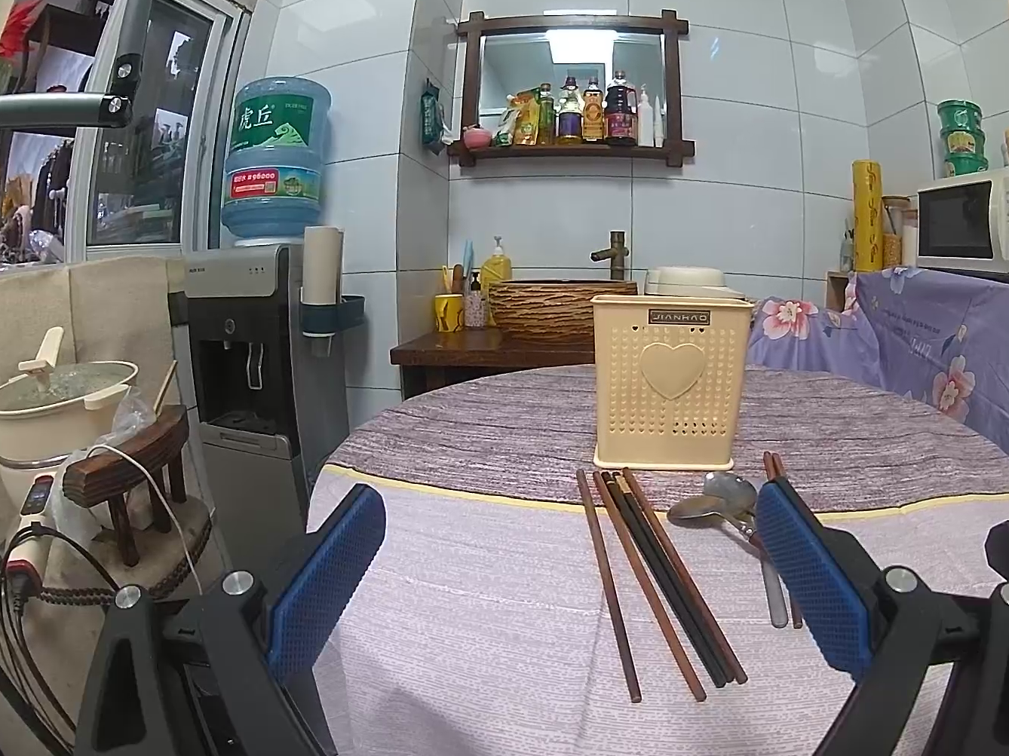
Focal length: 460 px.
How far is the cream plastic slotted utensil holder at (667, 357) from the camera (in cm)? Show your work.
Real span ≈ 13.1 cm
Opposite edges: (596, 380), (742, 386)
Apparent span = √((742 - 596)² + (386 - 380)²) = 146 px
Depth = focal length × real span / apparent span = 460 × 13.1 / 146 = 41.3 cm
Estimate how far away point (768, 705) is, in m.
0.149
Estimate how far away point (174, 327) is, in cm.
79.4
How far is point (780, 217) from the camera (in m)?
1.389
